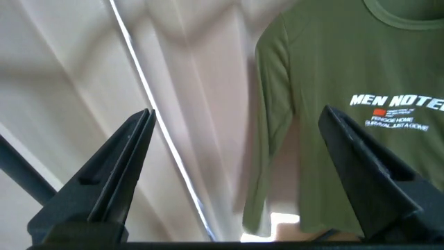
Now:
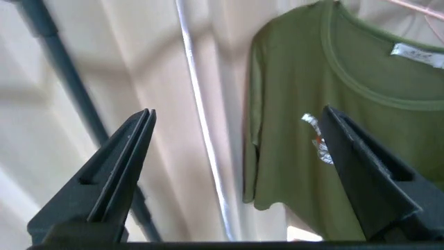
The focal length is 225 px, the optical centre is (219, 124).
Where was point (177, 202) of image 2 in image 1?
[151, 205]
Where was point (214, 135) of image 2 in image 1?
[176, 133]
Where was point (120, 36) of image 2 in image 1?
[41, 31]
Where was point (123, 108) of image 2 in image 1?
[65, 115]
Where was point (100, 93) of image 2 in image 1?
[30, 101]
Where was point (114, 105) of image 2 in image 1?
[53, 113]
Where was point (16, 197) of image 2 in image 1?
out of view
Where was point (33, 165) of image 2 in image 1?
out of view
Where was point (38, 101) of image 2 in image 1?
out of view
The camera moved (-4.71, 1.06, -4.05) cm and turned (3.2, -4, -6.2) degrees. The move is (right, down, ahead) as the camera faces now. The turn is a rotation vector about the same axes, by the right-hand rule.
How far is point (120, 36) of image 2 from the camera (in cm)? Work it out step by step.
Match in image 1: (41, 31)
Lens distortion: small
Corrected for the turn = (41, 31) rotated by (-3.2, 4, 6.2) degrees = (78, 33)
Disparity in x = 78 − 120 = -42 px
Pixels from centre = 78 − 219 = -141 px
Depth = (focal length × move right − pixels from centre × move ahead) ÷ disparity = (225 × (-4.71) − (-141) × (-4.05)) ÷ (-42) = (-1059.75 − 571.05) ÷ (-42) = -1630.8 ÷ (-42) = 38.8 cm
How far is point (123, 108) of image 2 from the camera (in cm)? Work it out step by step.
Match in image 1: (65, 115)
Lens distortion: small
Corrected for the turn = (65, 115) rotated by (-3.2, 4, 6.2) degrees = (88, 113)
Disparity in x = 88 − 123 = -35 px
Pixels from centre = 88 − 219 = -131 px
Depth = (focal length × move right − pixels from centre × move ahead) ÷ disparity = (225 × (-4.71) − (-131) × (-4.05)) ÷ (-35) = (-1059.75 − 530.55) ÷ (-35) = -1590.3 ÷ (-35) = 45.4 cm
